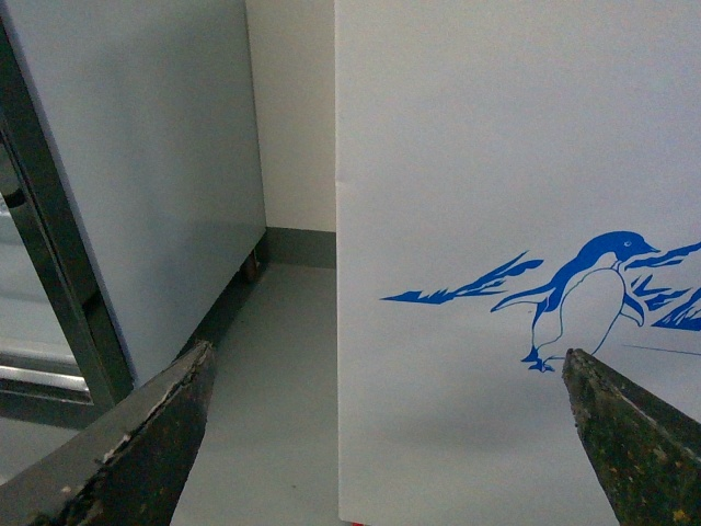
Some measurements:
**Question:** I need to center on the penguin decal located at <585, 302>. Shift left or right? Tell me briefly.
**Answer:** Right, that's it.

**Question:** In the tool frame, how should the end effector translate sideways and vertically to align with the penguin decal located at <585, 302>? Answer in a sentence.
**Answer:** You'd move 16.8 centimetres to the right and 11.6 centimetres down.

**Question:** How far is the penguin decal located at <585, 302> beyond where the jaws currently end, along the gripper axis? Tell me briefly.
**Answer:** Roughly 19.3 centimetres.

